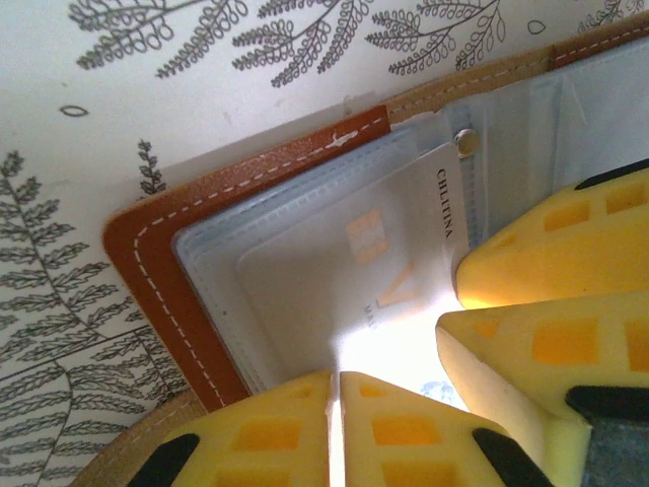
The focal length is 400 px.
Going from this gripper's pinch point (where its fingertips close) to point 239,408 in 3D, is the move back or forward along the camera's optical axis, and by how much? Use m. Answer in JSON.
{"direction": "back", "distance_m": 0.022}

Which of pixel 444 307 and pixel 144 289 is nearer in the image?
pixel 144 289

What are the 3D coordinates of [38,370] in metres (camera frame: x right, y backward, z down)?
(-0.050, -0.068, 0.022)

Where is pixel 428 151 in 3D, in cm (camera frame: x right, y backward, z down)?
(2.2, -8.5, -2.0)

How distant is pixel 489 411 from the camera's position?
2.90 inches

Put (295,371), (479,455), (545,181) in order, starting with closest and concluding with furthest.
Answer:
(479,455) < (295,371) < (545,181)

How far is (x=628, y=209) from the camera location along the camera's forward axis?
0.275ft

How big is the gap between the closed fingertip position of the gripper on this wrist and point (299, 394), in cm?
1.8

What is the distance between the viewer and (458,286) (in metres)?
0.105

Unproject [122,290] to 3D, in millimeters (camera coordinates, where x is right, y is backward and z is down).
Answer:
(-37, -70, 8)

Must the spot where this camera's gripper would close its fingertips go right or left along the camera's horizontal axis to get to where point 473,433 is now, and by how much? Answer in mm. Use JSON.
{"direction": "right", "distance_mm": 21}

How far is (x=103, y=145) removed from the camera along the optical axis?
0.199 ft

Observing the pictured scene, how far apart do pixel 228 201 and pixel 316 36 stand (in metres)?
0.034

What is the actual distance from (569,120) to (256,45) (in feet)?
0.281

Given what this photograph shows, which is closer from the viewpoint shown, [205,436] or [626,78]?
[205,436]

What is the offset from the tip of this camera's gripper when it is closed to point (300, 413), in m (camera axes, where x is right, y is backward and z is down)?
(-0.007, 0.024, -0.004)

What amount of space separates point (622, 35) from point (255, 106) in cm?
10.7

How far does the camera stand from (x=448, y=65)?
0.286 feet

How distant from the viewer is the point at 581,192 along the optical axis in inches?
3.82

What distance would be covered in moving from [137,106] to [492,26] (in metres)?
0.078

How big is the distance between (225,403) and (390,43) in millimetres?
82

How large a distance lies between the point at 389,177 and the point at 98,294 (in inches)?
2.31

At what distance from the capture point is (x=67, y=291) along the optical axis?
0.066 metres

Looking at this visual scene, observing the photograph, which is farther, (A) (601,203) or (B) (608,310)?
(A) (601,203)

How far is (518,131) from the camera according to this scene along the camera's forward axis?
9.7 cm

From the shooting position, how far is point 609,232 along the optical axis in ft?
0.261

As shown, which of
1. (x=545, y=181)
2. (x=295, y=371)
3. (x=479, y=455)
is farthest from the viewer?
(x=545, y=181)
